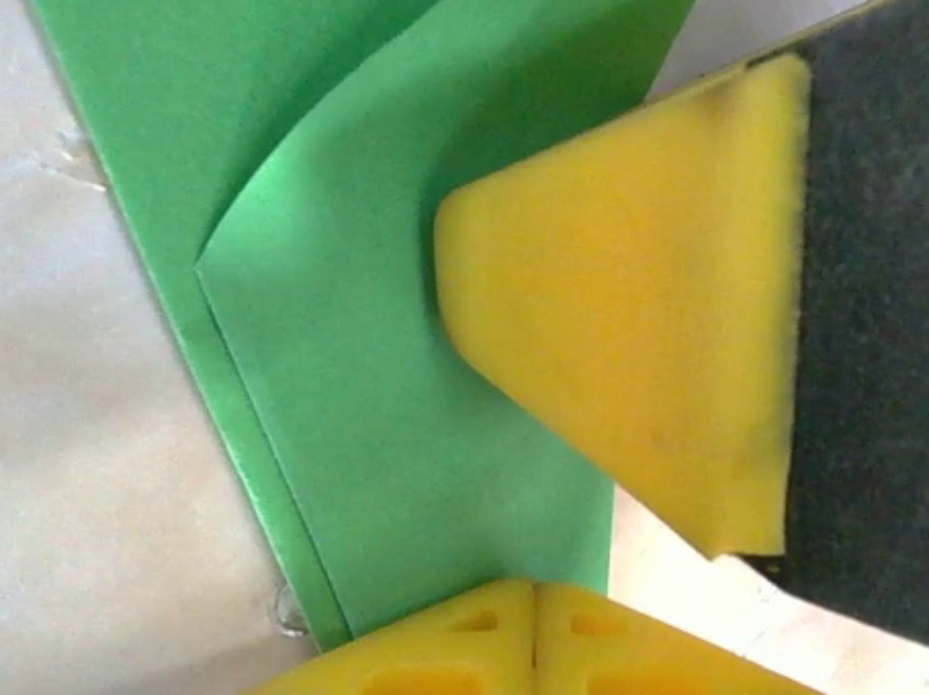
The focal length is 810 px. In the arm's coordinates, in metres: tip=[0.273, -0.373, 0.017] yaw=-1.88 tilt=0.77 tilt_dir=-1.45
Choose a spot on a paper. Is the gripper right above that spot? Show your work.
Paper: at (438, 80)
Going straight down, the gripper lands at: (525, 620)
Gap right in the picture ≈ -0.011 m
Gap up in the picture ≈ 0.061 m
Picture right, in the arm's axes = (cos(yaw), sin(yaw)) = (cos(-1.88), sin(-1.88)) = (-0.304, -0.953)
Picture up, in the arm's axes = (-sin(yaw), cos(yaw)) = (0.953, -0.304)
Move = gap right × picture right + gap up × picture up = -0.011 × (-0.304, -0.953) + 0.061 × (0.953, -0.304) = (0.061, -0.008) m
Target = tip + move = (0.273, -0.373) + (0.061, -0.008) = (0.334, -0.381) m
Length of the move = √(0.061² + (-0.008)²) = 0.062 m
Lined up (within 0.02 m)? 0.062 ≥ 0.02, so no
